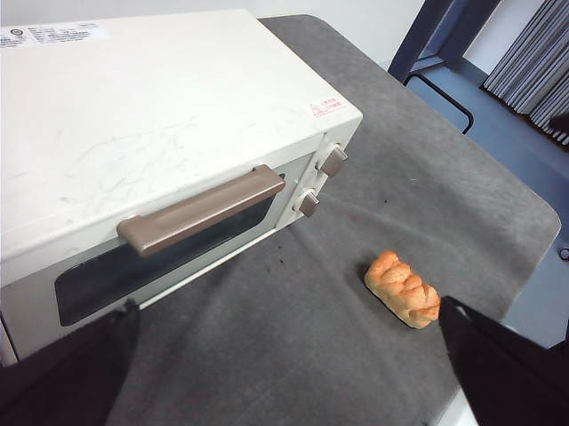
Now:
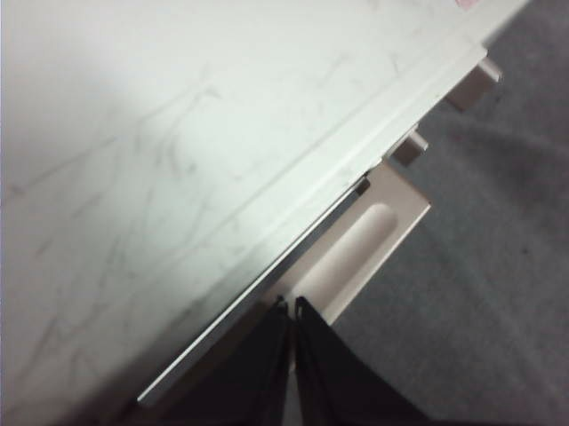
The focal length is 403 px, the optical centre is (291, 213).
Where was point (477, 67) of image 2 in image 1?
[334, 151]
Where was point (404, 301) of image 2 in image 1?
[304, 310]
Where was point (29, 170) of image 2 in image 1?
[118, 135]
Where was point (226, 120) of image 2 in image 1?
[198, 134]
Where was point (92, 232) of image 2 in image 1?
[140, 158]
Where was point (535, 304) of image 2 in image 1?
[399, 328]
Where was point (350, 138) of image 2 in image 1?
[252, 151]
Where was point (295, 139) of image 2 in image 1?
[227, 146]
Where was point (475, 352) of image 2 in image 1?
[352, 351]
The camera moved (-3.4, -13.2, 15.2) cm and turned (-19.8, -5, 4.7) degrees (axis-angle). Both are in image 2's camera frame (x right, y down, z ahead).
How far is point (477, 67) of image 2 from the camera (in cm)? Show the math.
Match in image 1: (334, 151)
Lens distortion: small
Corrected for the turn = (334, 151) rotated by (19.8, 5, -4.7) degrees = (366, -14)
Disparity in x = 366 − 477 = -111 px
Pixels from centre = 366 − 291 = 75 px
Depth = (focal length × move right − pixels from centre × move ahead) / disparity = (403 × (-3.4) − 75 × 15.2) / (-111) = (-1370.2 − 1140) / (-111) = -2510.2 / (-111) = 22.6 cm
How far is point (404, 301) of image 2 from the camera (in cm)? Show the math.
Match in image 1: (304, 310)
Lens distortion: small
Corrected for the turn = (304, 310) rotated by (19.8, 5, -4.7) degrees = (341, 166)
Disparity in y = 166 − 301 = -135 px
Pixels from centre = 166 − 213 = -47 px
Depth = (focal length × move down − pixels from centre × move ahead) / disparity = (403 × (-13.2) − (-47) × 15.2) / (-135) = (-5319.6 − (-714.4)) / (-135) = -4605.2 / (-135) = 34.1 cm
